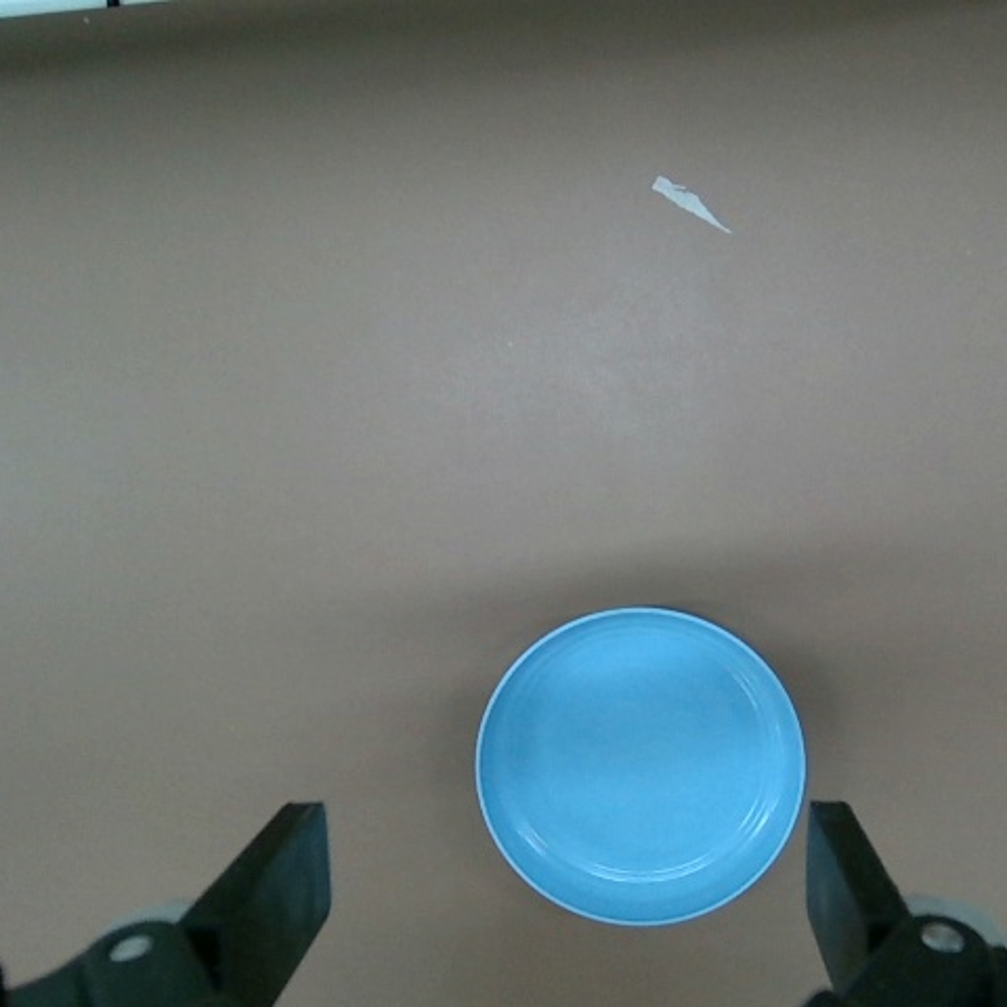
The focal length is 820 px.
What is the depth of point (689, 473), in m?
0.495
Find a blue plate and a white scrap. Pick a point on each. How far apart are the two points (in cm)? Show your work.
Blue plate: at (640, 756), depth ≈ 50.4 cm
White scrap: at (678, 194), depth ≈ 48.0 cm
Gap in the image plane ≈ 34.1 cm
Depth gap = 50.4 - 48.0 = 2.4 cm
Total distance = sqrt(gap in the image plane^2 + depth gap^2) = sqrt(34.1^2 + 2.4^2) = 34.2 cm
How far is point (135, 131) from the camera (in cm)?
47.8
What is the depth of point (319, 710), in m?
0.507
